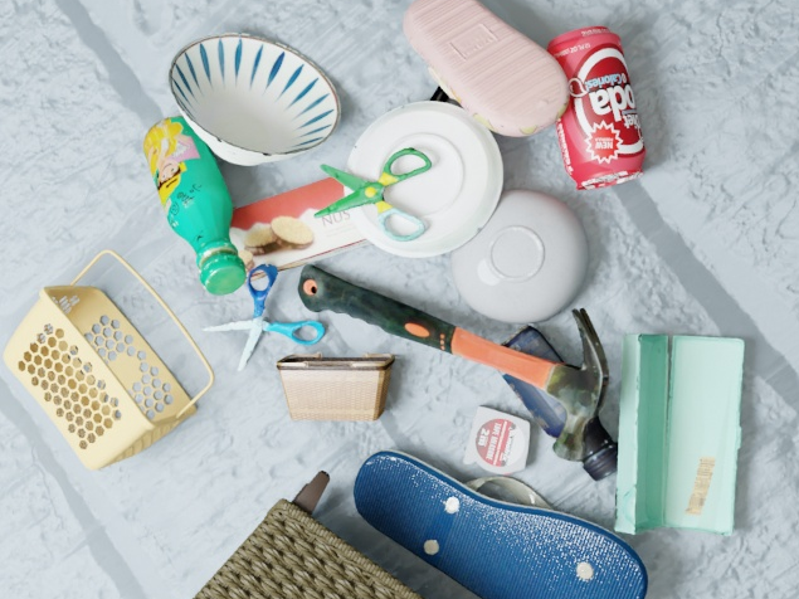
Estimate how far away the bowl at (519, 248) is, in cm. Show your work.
Edge pixels: (450, 256), (588, 256)
Physical size: about 13.3 cm
Apparent size = 588 - 450 = 138 px
Focal length: about 1150 px
Depth = focal length * physical size / apparent size = 1150 * 13.3 / 138 = 110.8 cm
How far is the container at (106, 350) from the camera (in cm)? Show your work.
Edge pixels: (47, 286), (164, 435)
Physical size: about 19.7 cm
Apparent size = sqrt((164 - 47)^2 + (435 - 286)^2) = 189 px
Depth = focal length * physical size / apparent size = 1150 * 19.7 / 189 = 119.9 cm
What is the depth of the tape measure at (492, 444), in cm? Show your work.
Edge pixels: (505, 412), (489, 473)
Physical size: about 6.2 cm
Apparent size = sqrt((505 - 489)^2 + (473 - 412)^2) = 63 px
Depth = focal length * physical size / apparent size = 1150 * 6.2 / 63 = 113.2 cm
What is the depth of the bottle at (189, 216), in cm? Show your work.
Edge pixels: (164, 118), (232, 293)
Physical size: about 18.8 cm
Apparent size = sqrt((232 - 164)^2 + (293 - 118)^2) = 188 px
Depth = focal length * physical size / apparent size = 1150 * 18.8 / 188 = 115.0 cm
